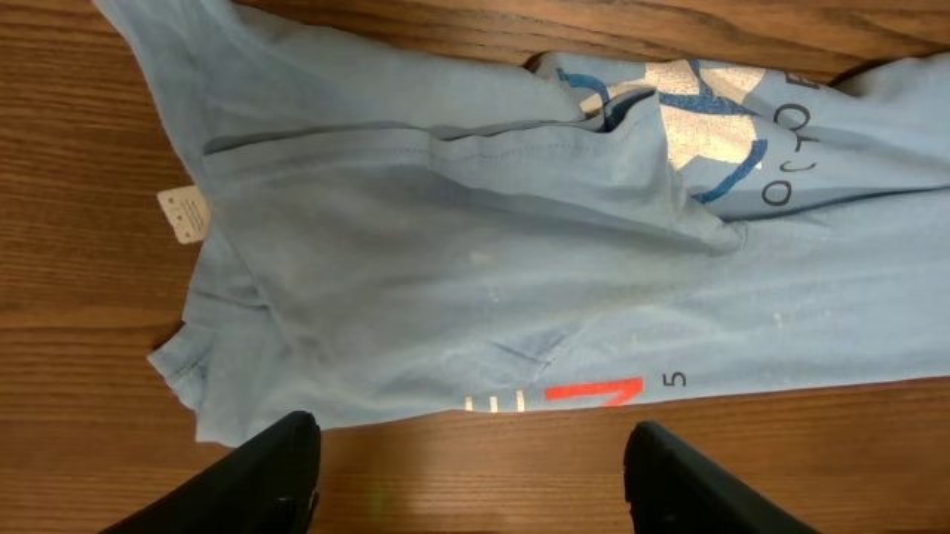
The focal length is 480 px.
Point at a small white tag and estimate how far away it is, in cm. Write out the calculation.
Pixel: (184, 212)
Edges: (176, 189), (201, 241)
Size in the image = √((201 − 176)² + (241 − 189)²) = 58 px
True size ≈ 2.6 cm
Distance = focal length × true size / size in the image = 480 × 2.6 / 58 = 21.5 cm
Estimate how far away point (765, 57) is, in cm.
20.5
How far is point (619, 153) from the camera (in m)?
0.218
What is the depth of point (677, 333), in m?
0.266
